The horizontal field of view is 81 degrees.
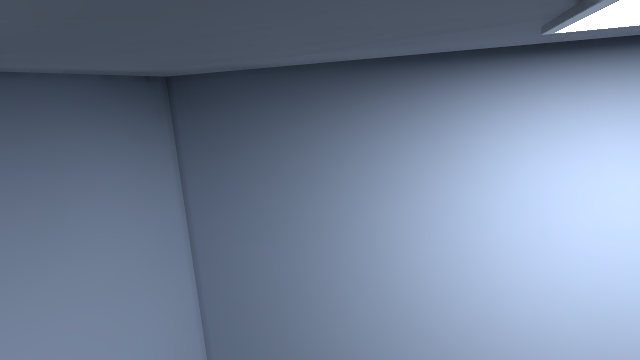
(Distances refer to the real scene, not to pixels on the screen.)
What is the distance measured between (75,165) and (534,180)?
1.247 meters

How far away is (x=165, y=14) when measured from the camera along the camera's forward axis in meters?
0.389

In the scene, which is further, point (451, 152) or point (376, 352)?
point (376, 352)

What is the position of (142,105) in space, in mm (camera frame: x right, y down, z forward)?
(-583, -244, 1227)

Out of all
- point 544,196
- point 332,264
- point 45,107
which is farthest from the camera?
point 332,264

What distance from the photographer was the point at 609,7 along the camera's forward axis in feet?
1.375

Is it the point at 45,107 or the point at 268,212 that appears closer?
the point at 45,107

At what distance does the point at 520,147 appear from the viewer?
1012 millimetres

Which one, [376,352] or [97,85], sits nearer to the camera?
[97,85]

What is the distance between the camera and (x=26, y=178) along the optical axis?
0.894m

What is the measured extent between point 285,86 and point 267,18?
2.481 ft

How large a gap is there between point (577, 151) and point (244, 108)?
97.8 cm

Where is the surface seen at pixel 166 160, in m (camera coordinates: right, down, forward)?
(-0.548, -0.070, 1.335)

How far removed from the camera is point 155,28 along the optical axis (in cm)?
45.9

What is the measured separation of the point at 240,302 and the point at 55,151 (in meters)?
0.826

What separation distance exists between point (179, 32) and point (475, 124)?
820 millimetres

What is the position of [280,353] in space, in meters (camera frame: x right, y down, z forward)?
(-0.153, 0.672, 1.448)

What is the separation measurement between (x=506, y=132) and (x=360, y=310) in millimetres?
738

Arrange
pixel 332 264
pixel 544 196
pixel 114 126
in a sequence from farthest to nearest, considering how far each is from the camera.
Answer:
pixel 332 264 → pixel 114 126 → pixel 544 196

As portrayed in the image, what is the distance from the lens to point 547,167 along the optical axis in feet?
3.288

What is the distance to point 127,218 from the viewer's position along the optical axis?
3.864 feet

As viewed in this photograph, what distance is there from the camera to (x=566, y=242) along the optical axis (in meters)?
1.030

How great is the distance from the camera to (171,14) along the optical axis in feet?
1.283
